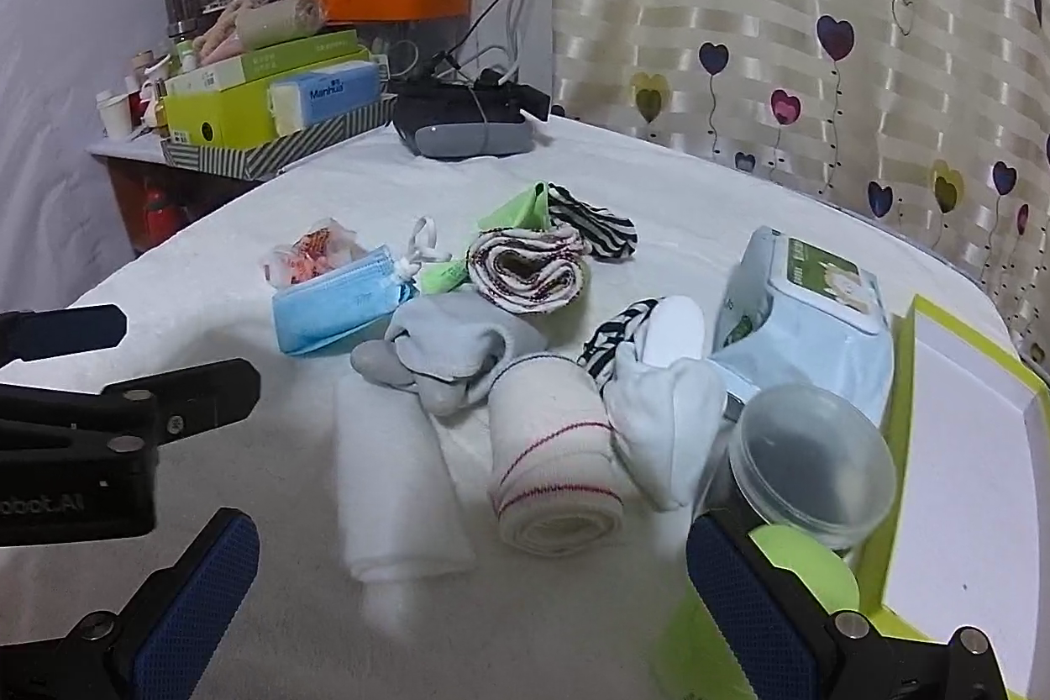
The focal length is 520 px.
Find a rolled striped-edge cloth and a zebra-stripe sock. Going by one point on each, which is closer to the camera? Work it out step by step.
Rolled striped-edge cloth: at (529, 260), depth ~ 22.9 cm
Zebra-stripe sock: at (599, 224), depth ~ 32.5 cm
Depths: 22.9 < 32.5
Closer: rolled striped-edge cloth
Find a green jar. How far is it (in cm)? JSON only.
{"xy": [706, 653], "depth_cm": 12.0}
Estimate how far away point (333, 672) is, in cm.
15.8
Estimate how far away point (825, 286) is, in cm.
21.2
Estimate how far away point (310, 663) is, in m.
0.160
